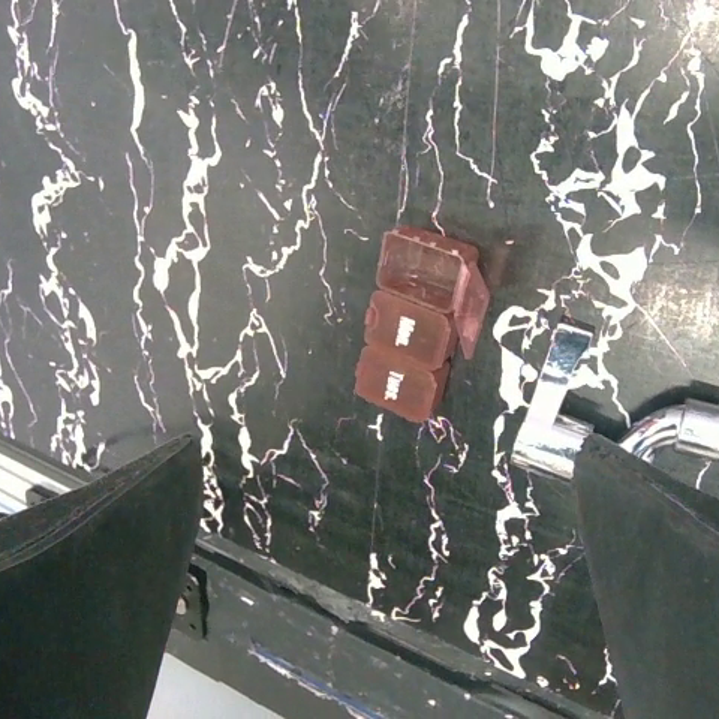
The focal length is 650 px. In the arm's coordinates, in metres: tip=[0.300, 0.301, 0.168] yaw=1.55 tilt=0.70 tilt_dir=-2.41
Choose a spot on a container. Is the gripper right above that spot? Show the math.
Container: pixel (409, 328)
Going straight down, the gripper lands at: (568, 293)
Gap right in the picture ~ -0.063 m
Gap up in the picture ~ -0.019 m
Picture right, in the arm's axes = (cos(yaw), sin(yaw)) = (cos(1.55), sin(1.55)) = (0.021, 1.000)
Picture up, in the arm's axes = (-sin(yaw), cos(yaw)) = (-1.000, 0.021)
Move = gap right * picture right + gap up * picture up = -0.063 * (0.021, 1.000) + (-0.019) * (-1.000, 0.021) = (0.018, -0.063) m
New position = tip + move = (0.300, 0.301) + (0.018, -0.063) = (0.318, 0.238) m
Distance to move = sqrt(0.018**2 + (-0.063)**2) = 0.066 m
Lined up (within 0.02 m)? 0.066 >= 0.02, so no
